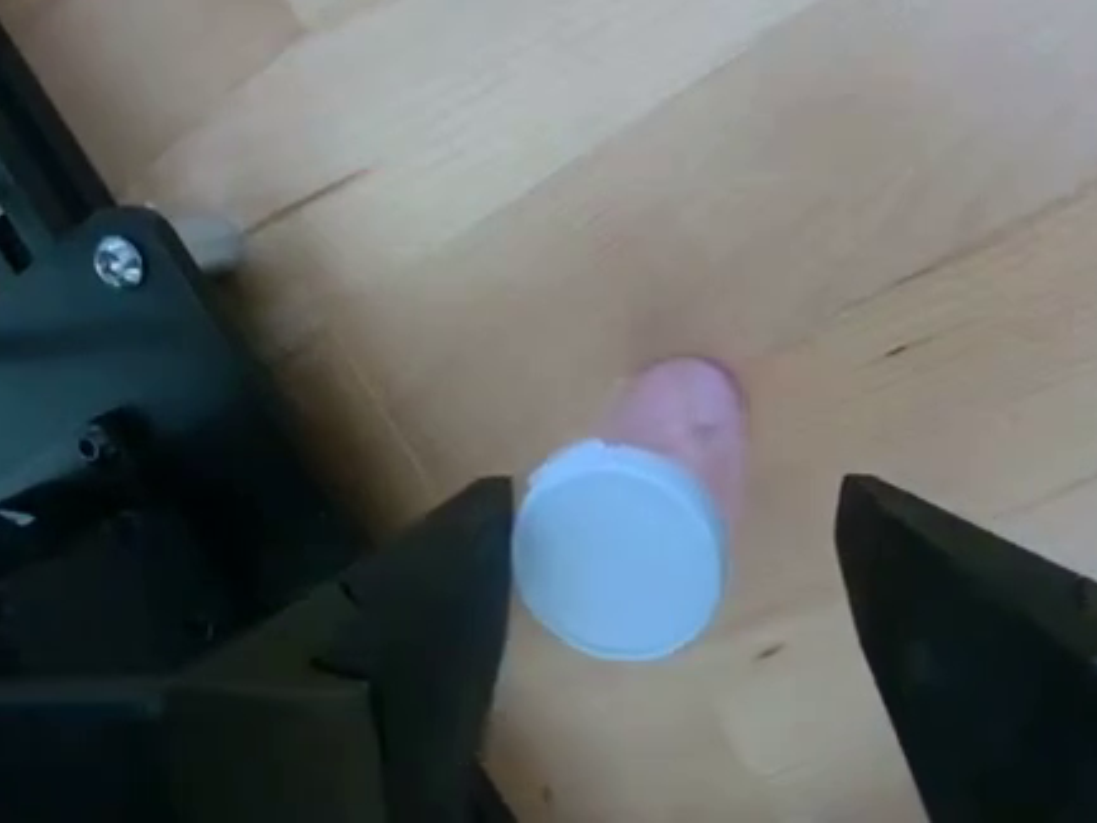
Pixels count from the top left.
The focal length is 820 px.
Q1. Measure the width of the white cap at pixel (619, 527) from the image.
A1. About 0.024m

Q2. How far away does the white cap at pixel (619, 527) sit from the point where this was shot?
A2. About 0.090m

